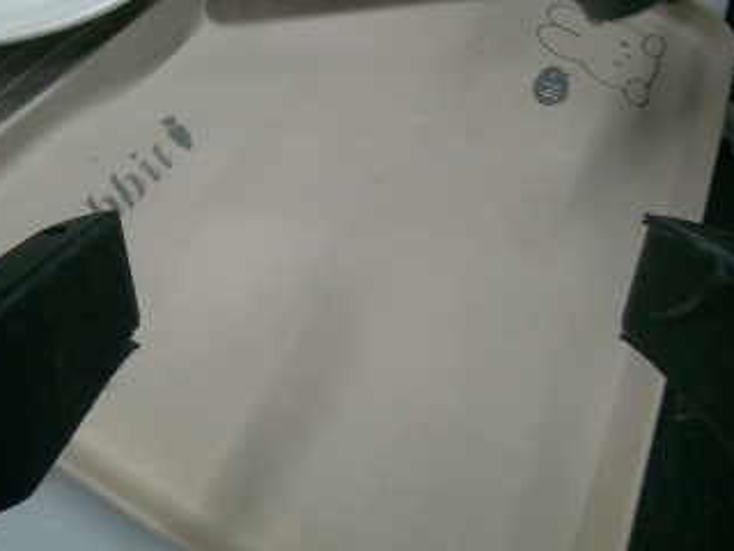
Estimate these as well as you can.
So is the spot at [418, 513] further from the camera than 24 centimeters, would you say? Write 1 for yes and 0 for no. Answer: 0
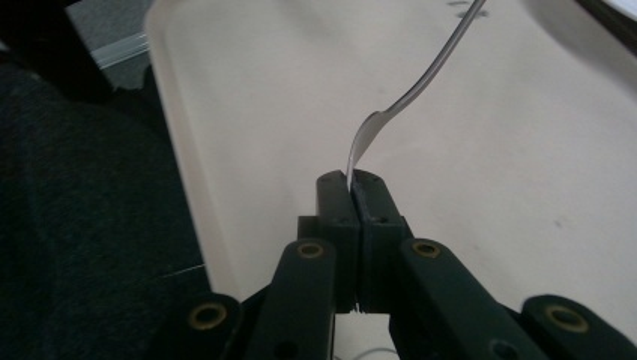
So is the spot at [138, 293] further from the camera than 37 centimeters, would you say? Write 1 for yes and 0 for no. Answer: 0
